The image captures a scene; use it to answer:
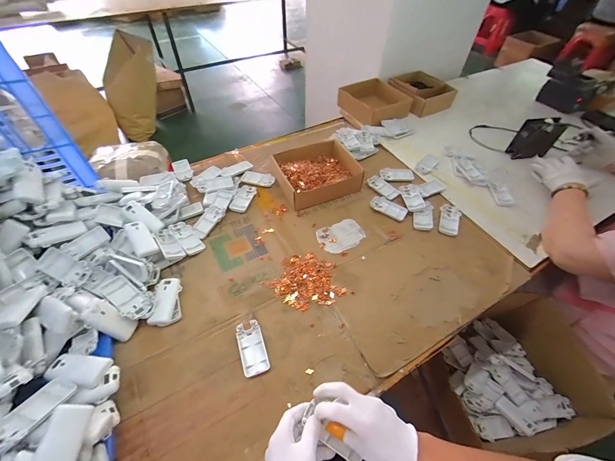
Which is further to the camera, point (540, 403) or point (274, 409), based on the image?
point (540, 403)

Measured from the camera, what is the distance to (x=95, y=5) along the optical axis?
1694 millimetres

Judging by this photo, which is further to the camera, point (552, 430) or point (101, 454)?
point (552, 430)

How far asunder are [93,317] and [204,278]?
195 mm

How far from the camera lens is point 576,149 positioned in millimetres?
794

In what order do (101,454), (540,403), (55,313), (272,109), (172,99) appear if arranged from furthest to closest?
1. (272,109)
2. (172,99)
3. (540,403)
4. (55,313)
5. (101,454)

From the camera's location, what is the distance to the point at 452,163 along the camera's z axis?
2.653 feet

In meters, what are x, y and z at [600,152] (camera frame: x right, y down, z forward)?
(0.808, -0.216, 0.763)

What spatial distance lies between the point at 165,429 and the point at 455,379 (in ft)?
2.176

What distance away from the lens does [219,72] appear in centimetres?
239.4

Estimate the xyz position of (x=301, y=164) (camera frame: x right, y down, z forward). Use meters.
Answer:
(-0.016, -0.181, 0.760)

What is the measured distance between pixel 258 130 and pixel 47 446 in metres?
2.353

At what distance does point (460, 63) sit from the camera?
4.209 feet

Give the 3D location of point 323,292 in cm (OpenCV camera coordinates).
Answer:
(3.4, 13.1, 58.3)

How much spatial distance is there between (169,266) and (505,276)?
0.749 metres

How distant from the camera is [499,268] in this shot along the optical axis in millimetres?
626

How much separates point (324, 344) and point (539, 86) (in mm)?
1216

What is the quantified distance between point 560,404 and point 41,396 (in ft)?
3.480

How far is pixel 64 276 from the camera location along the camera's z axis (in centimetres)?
52.3

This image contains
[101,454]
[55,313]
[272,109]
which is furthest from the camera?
[272,109]

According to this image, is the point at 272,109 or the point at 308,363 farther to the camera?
the point at 272,109

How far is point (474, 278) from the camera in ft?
2.029

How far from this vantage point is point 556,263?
62.0 centimetres
